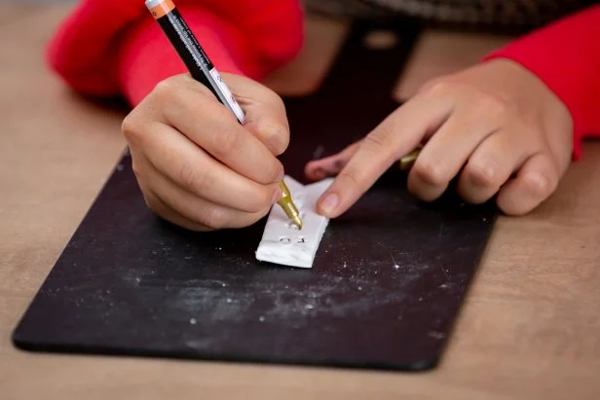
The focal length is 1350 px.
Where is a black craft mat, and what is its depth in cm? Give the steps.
Position in the image: (263, 303)
Edge pixels: (18, 326), (489, 205)
Size in pixels = √((489 - 18)² + (326 - 205)²) = 486 px
Physical size ≈ 23.3 cm
Distance = focal length · physical size / size in pixels = 1350 · 23.3 / 486 = 64.7 cm
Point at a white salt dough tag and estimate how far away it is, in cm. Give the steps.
Position in the image: (288, 234)
Edge pixels: (279, 263), (324, 179)
Size in pixels = √((324 - 279)² + (263 - 179)²) = 95 px
Physical size ≈ 4.7 cm
Distance = focal length · physical size / size in pixels = 1350 · 4.7 / 95 = 66.8 cm
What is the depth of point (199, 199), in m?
0.661
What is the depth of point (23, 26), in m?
0.927
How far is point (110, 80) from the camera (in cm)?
81.5
